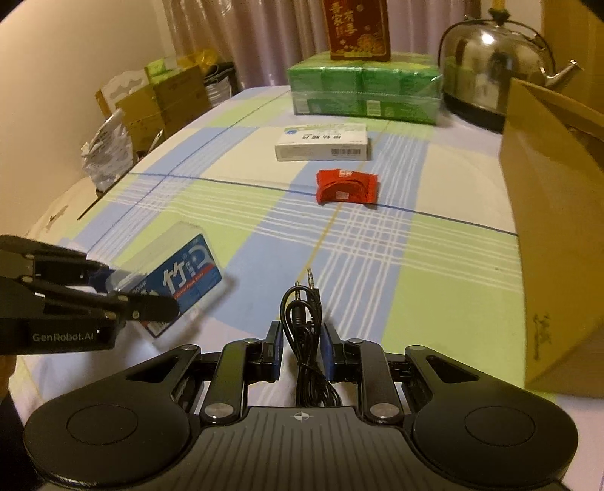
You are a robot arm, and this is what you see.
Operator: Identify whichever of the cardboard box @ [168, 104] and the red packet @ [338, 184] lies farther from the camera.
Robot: cardboard box
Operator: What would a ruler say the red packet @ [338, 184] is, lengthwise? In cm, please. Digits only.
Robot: 6.2
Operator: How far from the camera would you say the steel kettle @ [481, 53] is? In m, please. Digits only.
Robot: 0.310
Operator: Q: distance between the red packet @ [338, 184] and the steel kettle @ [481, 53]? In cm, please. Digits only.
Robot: 39.2
